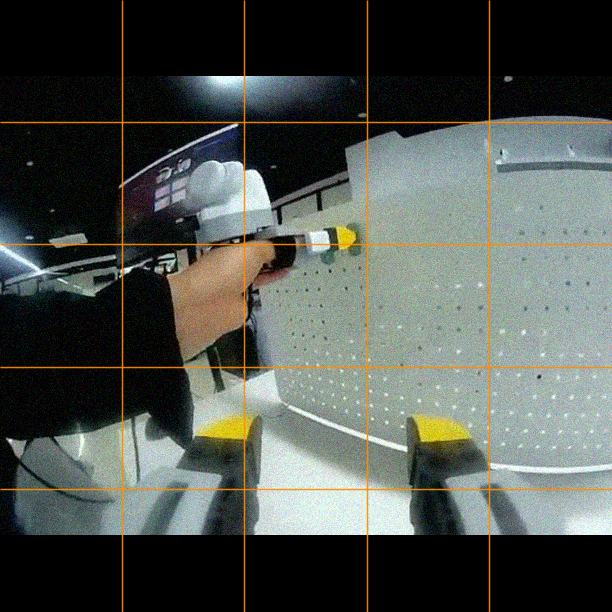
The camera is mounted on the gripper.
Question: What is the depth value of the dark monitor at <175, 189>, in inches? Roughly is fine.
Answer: 26 inches.

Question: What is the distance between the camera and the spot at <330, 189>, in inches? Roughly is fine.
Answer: 147 inches.

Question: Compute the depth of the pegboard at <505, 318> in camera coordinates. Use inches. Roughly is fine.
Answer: 8 inches.

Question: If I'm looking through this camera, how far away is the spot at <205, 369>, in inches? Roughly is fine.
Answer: 120 inches.

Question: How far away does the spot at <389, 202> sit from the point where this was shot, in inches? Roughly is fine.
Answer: 11 inches.

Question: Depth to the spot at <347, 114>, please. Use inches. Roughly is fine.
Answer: 82 inches.

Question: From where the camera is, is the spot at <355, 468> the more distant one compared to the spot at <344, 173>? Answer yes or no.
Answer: No.

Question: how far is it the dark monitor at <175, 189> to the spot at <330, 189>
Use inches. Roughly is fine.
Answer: 139 inches.

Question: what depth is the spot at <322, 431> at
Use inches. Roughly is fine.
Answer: 16 inches.

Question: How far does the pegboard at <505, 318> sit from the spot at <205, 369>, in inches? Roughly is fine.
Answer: 132 inches.

